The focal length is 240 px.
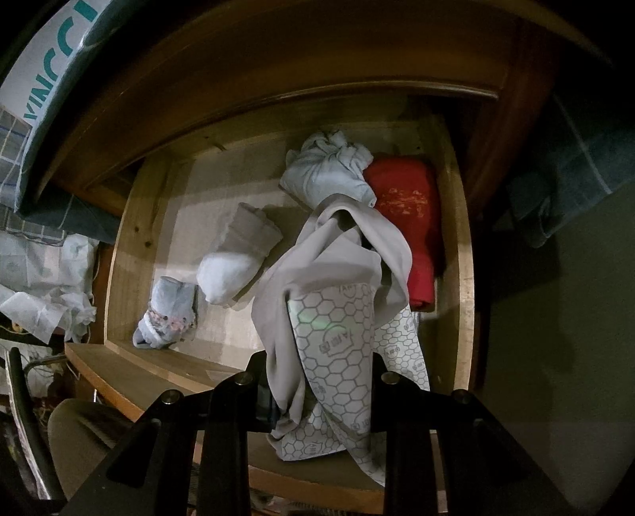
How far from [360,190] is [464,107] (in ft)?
0.348

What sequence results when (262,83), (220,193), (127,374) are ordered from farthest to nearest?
1. (220,193)
2. (127,374)
3. (262,83)

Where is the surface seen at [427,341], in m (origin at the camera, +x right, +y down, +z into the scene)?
(0.093, 0.060, 0.184)

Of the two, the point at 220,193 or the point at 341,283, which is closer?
the point at 341,283

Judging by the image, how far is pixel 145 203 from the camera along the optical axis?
0.874ft

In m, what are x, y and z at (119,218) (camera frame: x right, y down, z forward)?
(-0.304, -0.079, 0.282)

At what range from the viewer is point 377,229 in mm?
100

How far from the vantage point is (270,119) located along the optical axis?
0.248 m

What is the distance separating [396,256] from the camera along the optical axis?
101mm

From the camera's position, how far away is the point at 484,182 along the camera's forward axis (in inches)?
5.69

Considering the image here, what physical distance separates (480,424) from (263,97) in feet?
0.549

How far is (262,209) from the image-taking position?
258 millimetres

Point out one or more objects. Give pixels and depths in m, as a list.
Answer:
- open wooden drawer (119, 246): 0.231 m
- red folded garment (409, 214): 0.165 m

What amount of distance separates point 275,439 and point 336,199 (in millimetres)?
106

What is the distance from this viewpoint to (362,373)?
2.85 inches

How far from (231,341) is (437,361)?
19.6cm

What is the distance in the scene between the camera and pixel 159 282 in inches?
9.07

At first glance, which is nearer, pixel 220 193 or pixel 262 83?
pixel 262 83
